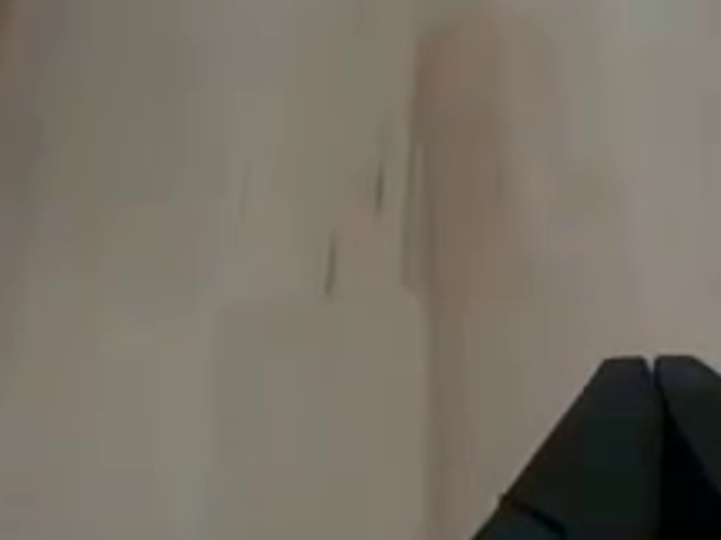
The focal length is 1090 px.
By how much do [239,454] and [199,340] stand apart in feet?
0.09

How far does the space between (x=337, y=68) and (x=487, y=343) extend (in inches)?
3.35

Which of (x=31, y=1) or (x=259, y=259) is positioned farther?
(x=31, y=1)

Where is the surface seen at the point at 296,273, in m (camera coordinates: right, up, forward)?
(-0.013, 0.000, 0.246)

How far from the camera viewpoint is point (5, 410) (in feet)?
0.81

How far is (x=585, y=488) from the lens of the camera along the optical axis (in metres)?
0.07

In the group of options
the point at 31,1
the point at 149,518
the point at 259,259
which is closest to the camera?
the point at 149,518

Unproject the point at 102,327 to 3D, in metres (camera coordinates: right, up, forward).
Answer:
(-0.055, -0.012, 0.251)

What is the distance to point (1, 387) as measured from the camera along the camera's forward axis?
25.0 centimetres

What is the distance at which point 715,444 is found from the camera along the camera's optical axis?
8.0 cm

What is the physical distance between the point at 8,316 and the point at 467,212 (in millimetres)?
105

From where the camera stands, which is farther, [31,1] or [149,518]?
[31,1]

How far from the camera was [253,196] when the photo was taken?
259 millimetres

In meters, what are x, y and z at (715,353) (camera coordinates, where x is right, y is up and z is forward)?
(0.072, -0.017, 0.214)

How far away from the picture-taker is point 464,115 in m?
0.26

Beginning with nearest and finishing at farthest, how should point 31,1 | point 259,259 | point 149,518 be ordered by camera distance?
point 149,518 < point 259,259 < point 31,1

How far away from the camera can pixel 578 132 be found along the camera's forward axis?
24.6 centimetres

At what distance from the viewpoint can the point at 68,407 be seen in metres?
0.24

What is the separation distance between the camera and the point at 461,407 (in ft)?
0.73

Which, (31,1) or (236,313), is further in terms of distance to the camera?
(31,1)

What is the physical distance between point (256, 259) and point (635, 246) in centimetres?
8.4

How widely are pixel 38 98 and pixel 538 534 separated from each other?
9.65 inches

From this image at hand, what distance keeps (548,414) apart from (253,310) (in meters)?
0.07
